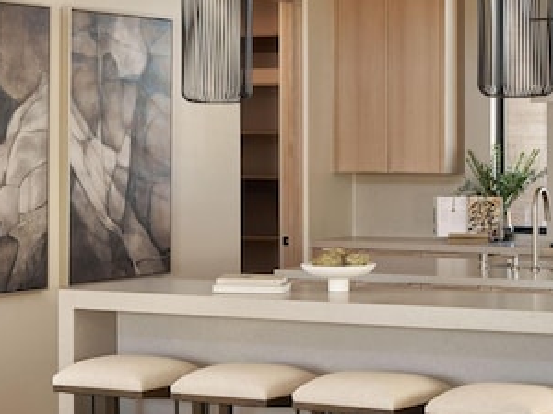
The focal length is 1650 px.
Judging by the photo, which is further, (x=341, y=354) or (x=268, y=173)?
(x=268, y=173)

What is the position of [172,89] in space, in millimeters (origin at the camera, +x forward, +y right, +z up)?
(8608, -539, 611)

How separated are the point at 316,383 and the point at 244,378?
0.99 ft

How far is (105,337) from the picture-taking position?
6.70 metres

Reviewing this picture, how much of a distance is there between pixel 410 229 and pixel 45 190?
10.2 feet

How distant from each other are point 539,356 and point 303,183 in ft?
13.6

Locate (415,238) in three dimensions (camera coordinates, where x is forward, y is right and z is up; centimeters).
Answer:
(1008, 85, -19)

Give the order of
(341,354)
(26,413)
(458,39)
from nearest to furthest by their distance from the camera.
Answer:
(341,354) → (26,413) → (458,39)

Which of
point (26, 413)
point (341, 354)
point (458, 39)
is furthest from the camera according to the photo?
point (458, 39)

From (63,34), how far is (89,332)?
184 cm

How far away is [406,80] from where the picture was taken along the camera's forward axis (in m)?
9.88

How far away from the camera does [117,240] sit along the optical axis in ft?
26.9

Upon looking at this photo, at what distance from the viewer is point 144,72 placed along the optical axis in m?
8.40

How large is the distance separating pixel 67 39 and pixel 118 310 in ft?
6.39

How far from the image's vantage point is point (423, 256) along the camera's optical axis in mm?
9284

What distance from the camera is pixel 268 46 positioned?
10477mm

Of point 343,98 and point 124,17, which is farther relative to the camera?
point 343,98

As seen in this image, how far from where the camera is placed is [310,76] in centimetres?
984

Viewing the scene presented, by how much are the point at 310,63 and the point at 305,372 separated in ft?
13.6

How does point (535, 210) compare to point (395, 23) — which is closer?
point (535, 210)

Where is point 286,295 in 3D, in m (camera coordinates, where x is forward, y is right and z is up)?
(6.12, 0.04, -0.33)

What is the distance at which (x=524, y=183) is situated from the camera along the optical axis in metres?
9.62

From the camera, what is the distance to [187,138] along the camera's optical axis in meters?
8.81
